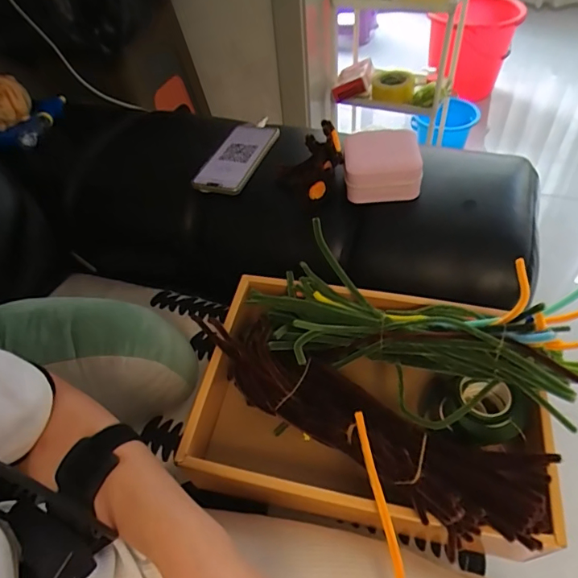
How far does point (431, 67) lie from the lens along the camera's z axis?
154.7 centimetres

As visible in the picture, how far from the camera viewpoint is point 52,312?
49.0cm

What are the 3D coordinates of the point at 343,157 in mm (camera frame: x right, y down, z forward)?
(73, -177, 601)

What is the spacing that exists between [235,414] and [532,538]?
30.1cm

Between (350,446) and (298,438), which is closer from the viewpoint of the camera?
(350,446)

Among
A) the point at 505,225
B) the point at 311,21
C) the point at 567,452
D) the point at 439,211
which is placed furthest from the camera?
the point at 311,21

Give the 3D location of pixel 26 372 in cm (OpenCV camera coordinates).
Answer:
(-19.0, 6.0, 32.5)

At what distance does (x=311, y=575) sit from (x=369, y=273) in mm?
373

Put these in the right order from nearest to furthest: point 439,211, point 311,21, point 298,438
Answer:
1. point 298,438
2. point 439,211
3. point 311,21

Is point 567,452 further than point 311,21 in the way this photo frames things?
No

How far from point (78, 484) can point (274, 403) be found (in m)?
0.20

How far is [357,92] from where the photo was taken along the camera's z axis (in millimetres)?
1217

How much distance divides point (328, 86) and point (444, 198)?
0.83 m

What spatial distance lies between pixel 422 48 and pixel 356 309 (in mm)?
2197

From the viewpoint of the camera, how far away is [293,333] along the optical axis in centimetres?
47.6

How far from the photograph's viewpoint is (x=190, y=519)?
0.29 meters

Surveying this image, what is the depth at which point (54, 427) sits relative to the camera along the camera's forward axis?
0.33 m

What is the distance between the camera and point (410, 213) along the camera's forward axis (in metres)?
0.61

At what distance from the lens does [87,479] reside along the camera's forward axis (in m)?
0.32

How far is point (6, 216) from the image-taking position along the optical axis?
0.70m

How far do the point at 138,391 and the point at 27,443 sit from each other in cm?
21.2

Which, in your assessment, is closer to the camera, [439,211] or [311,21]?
[439,211]

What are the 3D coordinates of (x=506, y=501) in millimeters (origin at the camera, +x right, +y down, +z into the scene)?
(174, 171, 359)
